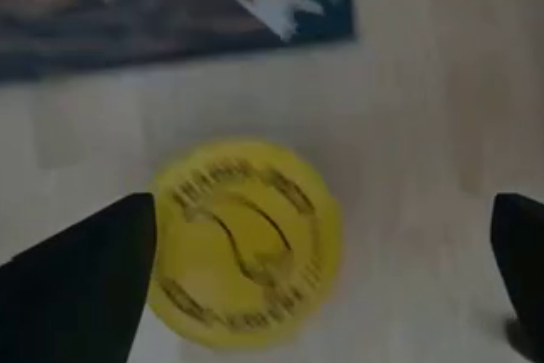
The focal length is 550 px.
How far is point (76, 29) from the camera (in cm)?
21.6
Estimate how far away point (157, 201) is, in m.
0.121
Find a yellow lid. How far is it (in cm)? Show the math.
Pixel: (250, 233)
Edge pixels: (241, 347), (250, 141)
Span in the image = sqrt((250 - 241)^2 + (347 - 141)^2) = 206 px
Physical span: about 4.6 cm
Distance from the camera = focal length * physical span / span in the image = 550 * 4.6 / 206 = 12.3 cm
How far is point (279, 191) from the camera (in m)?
0.124
